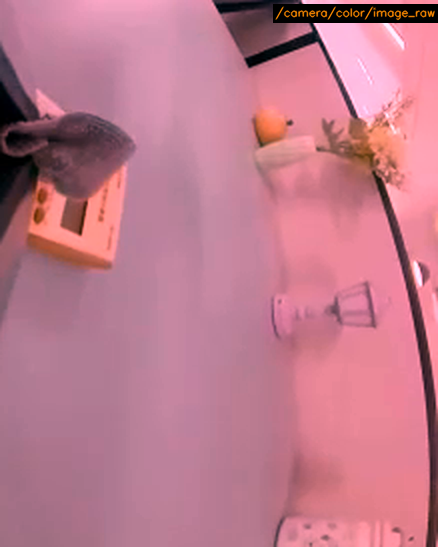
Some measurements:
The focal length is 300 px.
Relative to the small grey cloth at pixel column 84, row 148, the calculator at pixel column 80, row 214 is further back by 2.3 inches.
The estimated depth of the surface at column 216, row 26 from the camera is 20.1 inches.
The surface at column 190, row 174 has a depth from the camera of 12.3 inches.
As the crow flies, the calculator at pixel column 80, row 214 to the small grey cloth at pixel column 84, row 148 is 2.6 inches.
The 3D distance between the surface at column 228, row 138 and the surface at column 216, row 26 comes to 12.8 inches.
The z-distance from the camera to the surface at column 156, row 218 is 9.8 inches.
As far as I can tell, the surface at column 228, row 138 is 17.8 inches from the camera.
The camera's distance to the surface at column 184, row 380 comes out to 10.5 inches.
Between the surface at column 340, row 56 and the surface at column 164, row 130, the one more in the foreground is the surface at column 164, row 130.
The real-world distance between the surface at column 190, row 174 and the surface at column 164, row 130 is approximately 2.3 inches.
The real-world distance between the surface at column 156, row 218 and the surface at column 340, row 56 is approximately 229.4 inches.
